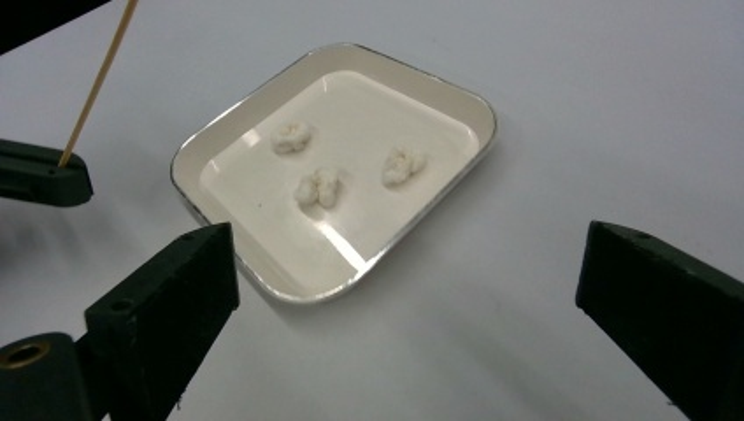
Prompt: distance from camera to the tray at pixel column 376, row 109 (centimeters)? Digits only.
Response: 24.3

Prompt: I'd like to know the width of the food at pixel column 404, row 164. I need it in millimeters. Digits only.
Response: 16

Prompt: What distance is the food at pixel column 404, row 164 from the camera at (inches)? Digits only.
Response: 8.1

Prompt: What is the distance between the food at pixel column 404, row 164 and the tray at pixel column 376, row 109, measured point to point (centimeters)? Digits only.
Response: 5.5

